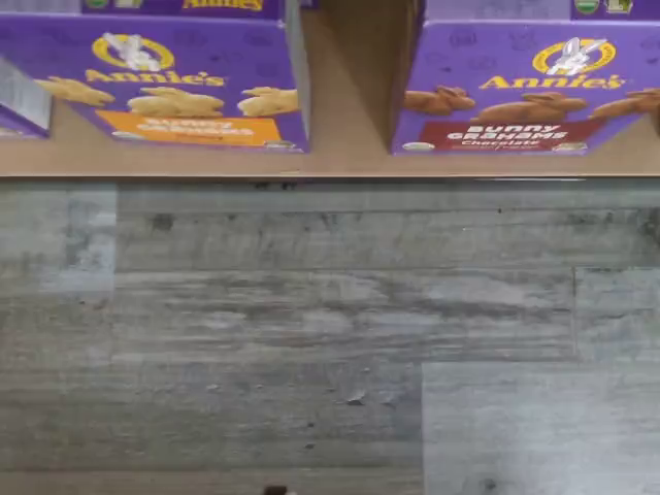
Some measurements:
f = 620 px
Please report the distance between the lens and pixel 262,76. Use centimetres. 30.0
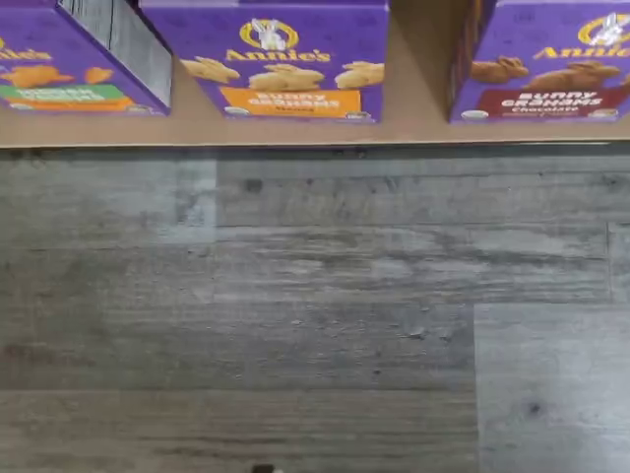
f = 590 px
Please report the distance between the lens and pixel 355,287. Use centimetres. 56.5
